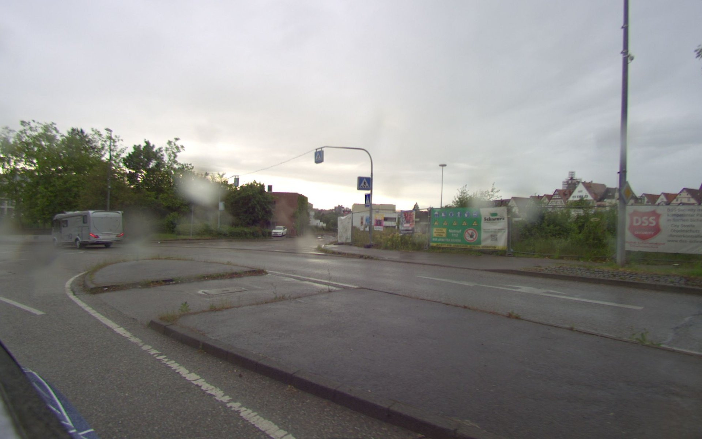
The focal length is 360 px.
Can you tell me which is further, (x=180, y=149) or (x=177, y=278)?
(x=180, y=149)

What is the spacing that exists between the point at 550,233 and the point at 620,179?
25.5ft

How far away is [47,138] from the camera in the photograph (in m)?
40.4

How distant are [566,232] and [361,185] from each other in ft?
34.0

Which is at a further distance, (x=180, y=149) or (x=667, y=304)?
(x=180, y=149)

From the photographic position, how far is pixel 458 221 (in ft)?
52.2

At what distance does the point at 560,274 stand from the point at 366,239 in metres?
12.5

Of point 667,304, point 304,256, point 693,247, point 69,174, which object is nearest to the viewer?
point 667,304

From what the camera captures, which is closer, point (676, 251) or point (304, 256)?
point (676, 251)

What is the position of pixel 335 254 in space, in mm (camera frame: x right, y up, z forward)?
(-418, -1535, 15928)

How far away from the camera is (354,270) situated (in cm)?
1120

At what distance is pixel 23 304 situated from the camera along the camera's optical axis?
7173mm

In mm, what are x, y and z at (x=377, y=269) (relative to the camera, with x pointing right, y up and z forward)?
(988, -1558, 11427)

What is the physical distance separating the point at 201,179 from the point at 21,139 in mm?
23949

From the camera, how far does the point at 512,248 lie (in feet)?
49.3

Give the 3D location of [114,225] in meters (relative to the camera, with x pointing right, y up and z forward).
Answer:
(-16.41, -0.50, 25.98)

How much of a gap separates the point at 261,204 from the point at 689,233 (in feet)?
121

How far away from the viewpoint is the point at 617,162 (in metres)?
8.89

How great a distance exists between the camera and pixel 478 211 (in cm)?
1540

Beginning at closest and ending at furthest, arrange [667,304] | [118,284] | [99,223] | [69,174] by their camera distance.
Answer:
[667,304]
[118,284]
[99,223]
[69,174]

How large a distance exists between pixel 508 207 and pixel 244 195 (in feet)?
107

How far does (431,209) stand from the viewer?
16815 mm

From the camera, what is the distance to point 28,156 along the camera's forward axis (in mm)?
43619
